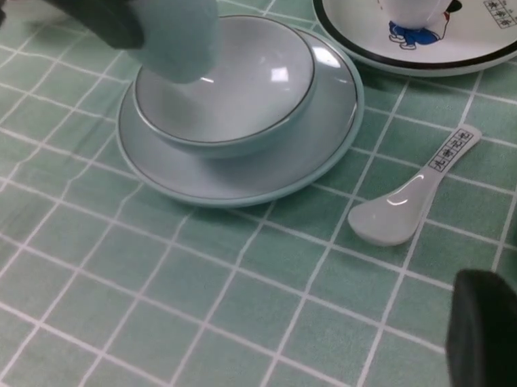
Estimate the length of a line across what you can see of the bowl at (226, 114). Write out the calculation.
Real span ≈ 12.2 cm
Edges: (160, 136), (306, 43)
Span in the image = √((306 - 160)² + (136 - 43)²) = 173 px
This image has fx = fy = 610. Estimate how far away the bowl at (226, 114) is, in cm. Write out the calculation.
Distance from the camera = focal length · real span / span in the image = 610 · 12.2 / 173 = 43.0 cm
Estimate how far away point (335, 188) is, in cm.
41.6
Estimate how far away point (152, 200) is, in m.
0.427
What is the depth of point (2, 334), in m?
0.377
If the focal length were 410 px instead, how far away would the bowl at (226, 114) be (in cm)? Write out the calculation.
Distance from the camera = focal length · real span / span in the image = 410 · 12.2 / 173 = 28.9 cm
